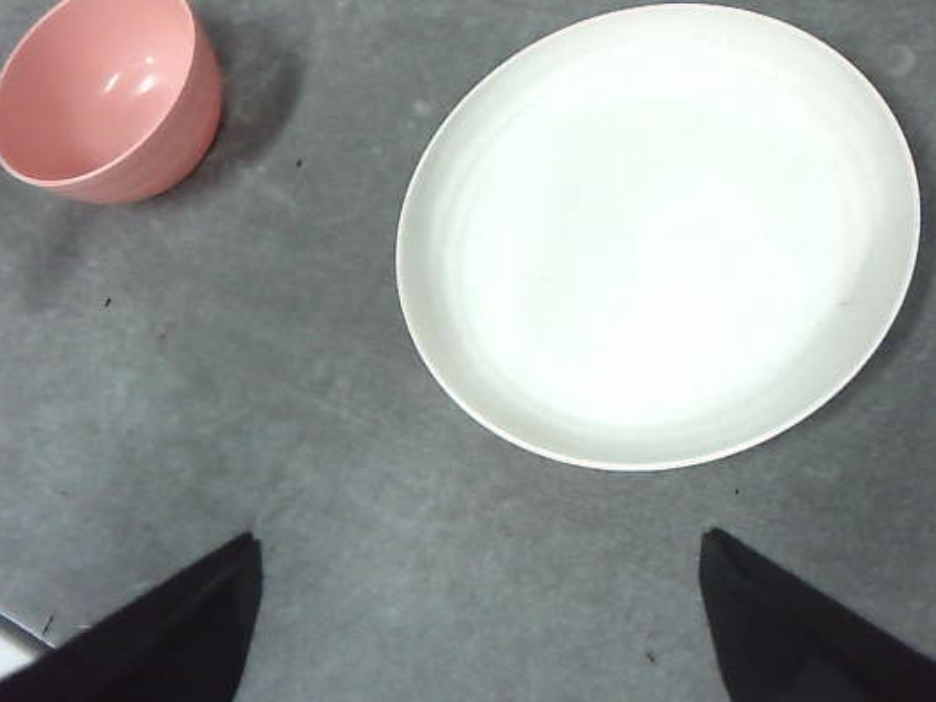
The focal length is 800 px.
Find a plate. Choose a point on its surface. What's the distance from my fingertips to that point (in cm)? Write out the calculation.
Where the fingertips would meet: pixel (486, 558), depth ≈ 12.3 cm
Plate: pixel (658, 233), depth ≈ 33.7 cm
Forward = object depth - fingertip depth = 33.7 - 12.3 = 21.4 cm
Right of the fingertips ≈ 7.4 cm
Down from the fingertips ≈ -8.6 cm
Distance = sqrt(forward^2 + right^2 + down^2) = sqrt(21.4^2 + 7.4^2 + (-8.6)^2) = 24.2 cm
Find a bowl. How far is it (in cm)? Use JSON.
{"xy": [109, 89], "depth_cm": 44.2}
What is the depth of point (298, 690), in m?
0.32
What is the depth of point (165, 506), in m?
0.36
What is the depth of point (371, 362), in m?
0.36
